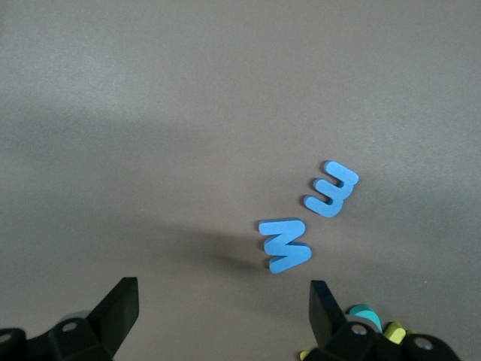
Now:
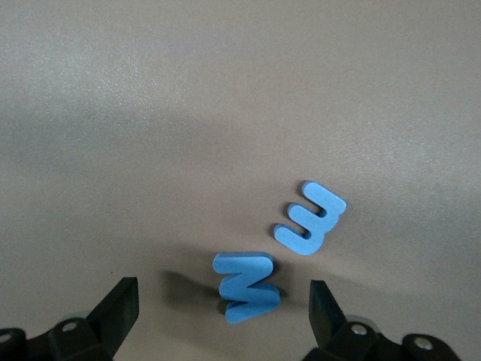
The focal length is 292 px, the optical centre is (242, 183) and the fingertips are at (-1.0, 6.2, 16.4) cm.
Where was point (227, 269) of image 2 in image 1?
[271, 232]
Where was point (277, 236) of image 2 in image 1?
[307, 204]
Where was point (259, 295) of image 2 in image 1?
[295, 250]
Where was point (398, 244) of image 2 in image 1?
[400, 206]
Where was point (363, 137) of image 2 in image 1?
[369, 124]
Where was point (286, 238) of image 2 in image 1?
[314, 205]
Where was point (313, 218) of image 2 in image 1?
[334, 188]
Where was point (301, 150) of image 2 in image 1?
[321, 137]
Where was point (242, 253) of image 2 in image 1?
[280, 219]
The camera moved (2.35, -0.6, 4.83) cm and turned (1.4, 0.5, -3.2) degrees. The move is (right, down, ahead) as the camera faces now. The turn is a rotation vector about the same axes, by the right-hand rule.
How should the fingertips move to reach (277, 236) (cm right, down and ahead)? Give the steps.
In image 1: (307, 204)
Lens distortion: small
Without the rotation = (307, 204) rotated by (-1.4, -0.5, 3.2) degrees = (303, 215)
Disparity in x = 303 - 277 = 26 px
Pixels from centre = 303 - 242 = 61 px
Depth = (focal length * move right - pixels from centre * move ahead) / disparity = (292 * 2.35 - 61 * 4.83) / 26 = (686.2 - 294.63) / 26 = 391.57 / 26 = 15.1 cm
Right of the camera = (x - centre x) * depth / focal length = (277 - 242) * 15.1 / 292 = 1.8 cm
Down from the camera = (y - centre y) * depth / focal length = (236 - 183) * 15.1 / 292 = 2.7 cm
Offset = (right, down, depth) - fingertips = (1.8, 2.7, 15.1) - (-1.0, 6.2, 16.4) = (2.8, -3.5, -1.3) cm
If I closed now, would that point be between the fingertips? no
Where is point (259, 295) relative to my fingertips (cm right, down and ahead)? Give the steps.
In image 1: (295, 250)
Lens distortion: small
Without the rotation = (295, 250) rotated by (-1.4, -0.5, 3.2) degrees = (289, 260)
Disparity in y = 260 - 295 = -35 px
Pixels from centre = 260 - 183 = 77 px
Depth = (focal length * move down - pixels from centre * move ahead) / disparity = (292 * (-0.6) - 77 * 4.83) / (-35) = (-175.2 - 371.91) / (-35) = -547.11 / (-35) = 15.6 cm
Right of the camera = (x - centre x) * depth / focal length = (259 - 242) * 15.6 / 292 = 0.9 cm
Down from the camera = (y - centre y) * depth / focal length = (295 - 183) * 15.6 / 292 = 6.0 cm
Offset = (right, down, depth) - fingertips = (0.9, 6.0, 15.6) - (-1.0, 6.2, 16.4) = (1.9, -0.2, -0.8) cm
If I closed now, would that point be between the fingertips? yes
